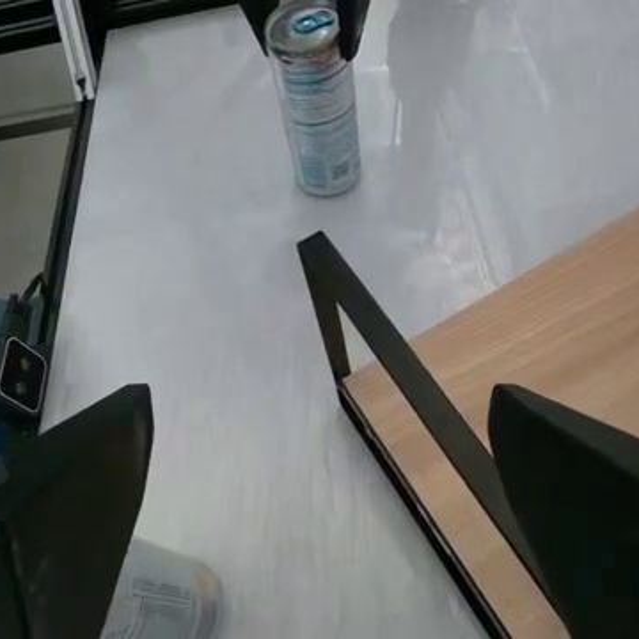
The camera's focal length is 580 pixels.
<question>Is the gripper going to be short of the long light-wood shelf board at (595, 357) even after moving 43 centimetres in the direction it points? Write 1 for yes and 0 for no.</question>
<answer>0</answer>
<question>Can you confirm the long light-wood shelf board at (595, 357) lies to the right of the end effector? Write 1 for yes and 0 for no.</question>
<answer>1</answer>
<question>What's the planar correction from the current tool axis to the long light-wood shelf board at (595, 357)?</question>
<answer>right: 16.0 centimetres, then down: 7.0 centimetres</answer>
